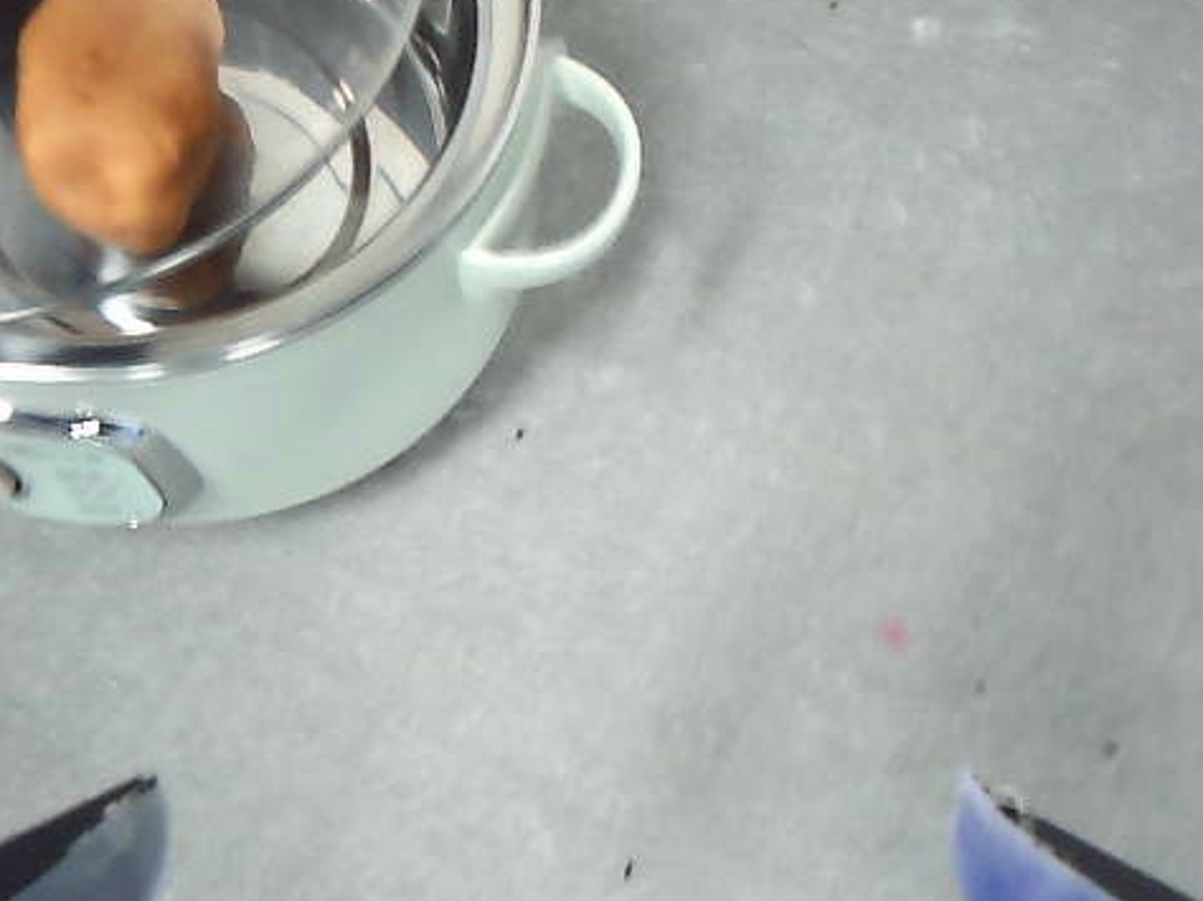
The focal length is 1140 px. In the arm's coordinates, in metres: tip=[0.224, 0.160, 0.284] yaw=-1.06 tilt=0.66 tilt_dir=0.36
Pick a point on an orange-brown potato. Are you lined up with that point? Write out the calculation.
Orange-brown potato: pixel (123, 97)
Going straight down, the gripper lands at: (478, 877)
Offset right in the image ≈ -0.115 m
Offset up in the image ≈ 0.211 m
Image right, in the arm's axes = (cos(yaw), sin(yaw)) = (cos(-1.06), sin(-1.06)) = (0.489, -0.872)
Image up, in the arm's axes = (-sin(yaw), cos(yaw)) = (0.872, 0.489)
Move = offset right * image right + offset up * image up = -0.115 * (0.489, -0.872) + 0.211 * (0.872, 0.489) = (0.128, 0.203) m
Goal = tip + move = (0.224, 0.160) + (0.128, 0.203) = (0.352, 0.363) m
Length of the move = sqrt(0.128^2 + 0.203^2) = 0.240 m
Lined up (within 0.02 m)? 0.240 >= 0.02, so no
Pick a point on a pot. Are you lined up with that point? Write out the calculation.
Pot: pixel (298, 414)
Going straight down, the gripper lands at: (478, 877)
Offset right in the image ≈ -0.061 m
Offset up in the image ≈ 0.126 m
Image right, in the arm's axes = (cos(yaw), sin(yaw)) = (cos(-1.06), sin(-1.06)) = (0.489, -0.872)
Image up, in the arm's axes = (-sin(yaw), cos(yaw)) = (0.872, 0.489)
Move = offset right * image right + offset up * image up = -0.061 * (0.489, -0.872) + 0.126 * (0.872, 0.489) = (0.080, 0.115) m
Goal = tip + move = (0.224, 0.160) + (0.080, 0.115) = (0.304, 0.275) m
Length of the move = sqrt(0.080^2 + 0.115^2) = 0.140 m
Lined up (within 0.02 m)? 0.140 >= 0.02, so no
